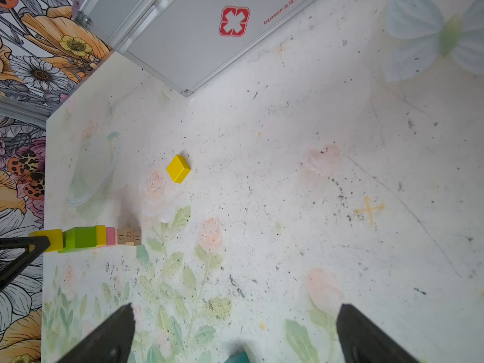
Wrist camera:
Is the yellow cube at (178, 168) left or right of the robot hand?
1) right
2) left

2

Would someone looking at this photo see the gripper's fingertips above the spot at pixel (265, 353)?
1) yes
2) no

1

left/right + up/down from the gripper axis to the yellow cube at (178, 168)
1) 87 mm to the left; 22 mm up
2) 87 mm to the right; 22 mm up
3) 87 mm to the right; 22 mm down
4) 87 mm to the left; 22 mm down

4

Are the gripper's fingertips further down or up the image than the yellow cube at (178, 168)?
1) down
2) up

1

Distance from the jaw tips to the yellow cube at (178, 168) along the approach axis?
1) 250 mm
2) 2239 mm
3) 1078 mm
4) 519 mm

1

